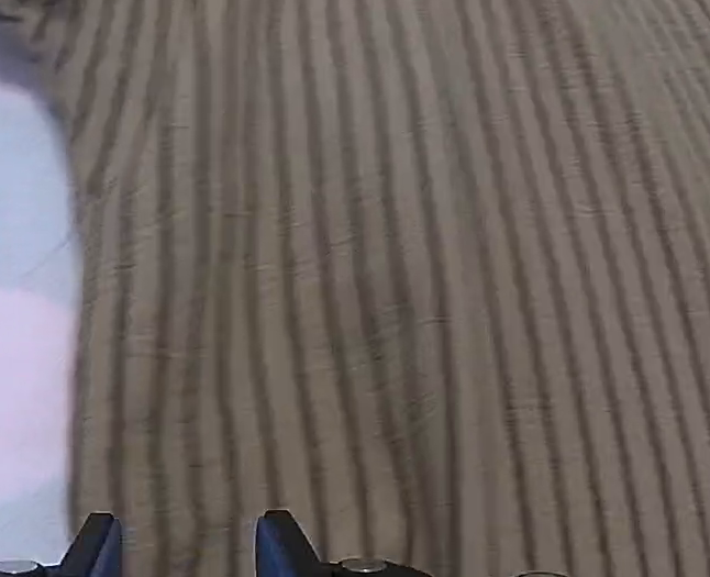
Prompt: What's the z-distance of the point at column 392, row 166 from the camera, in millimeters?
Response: Approx. 262 mm.

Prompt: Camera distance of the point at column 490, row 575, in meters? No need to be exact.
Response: Approx. 0.20 m.

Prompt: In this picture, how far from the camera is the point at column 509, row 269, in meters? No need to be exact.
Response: Approx. 0.25 m.

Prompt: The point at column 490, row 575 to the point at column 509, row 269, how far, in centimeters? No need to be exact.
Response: Approx. 10 cm.

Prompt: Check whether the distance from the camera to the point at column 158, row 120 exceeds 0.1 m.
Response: Yes.

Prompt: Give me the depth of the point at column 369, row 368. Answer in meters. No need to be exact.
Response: Approx. 0.23 m.

